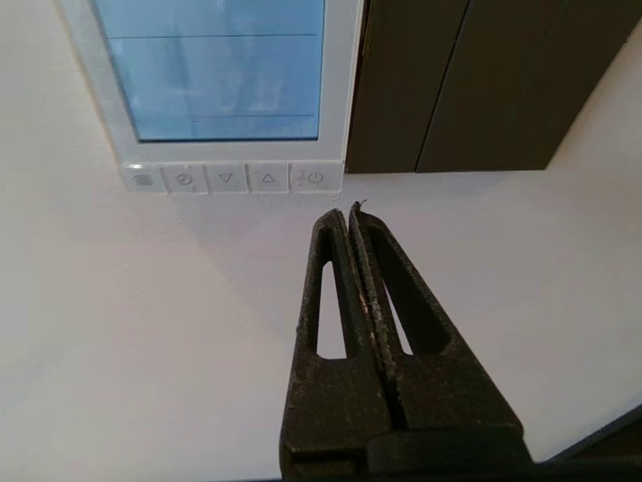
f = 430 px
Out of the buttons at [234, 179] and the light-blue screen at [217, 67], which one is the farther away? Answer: The buttons is further.
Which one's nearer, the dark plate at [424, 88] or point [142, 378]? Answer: Going with the dark plate at [424, 88].
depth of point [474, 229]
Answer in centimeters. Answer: The camera is 22.2cm from point [474, 229].
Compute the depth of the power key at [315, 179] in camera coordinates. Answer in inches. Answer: Close to 6.5in.
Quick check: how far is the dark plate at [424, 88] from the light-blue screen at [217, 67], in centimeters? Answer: Around 6.8cm, point to point.
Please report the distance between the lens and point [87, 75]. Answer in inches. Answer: Approximately 5.0in.
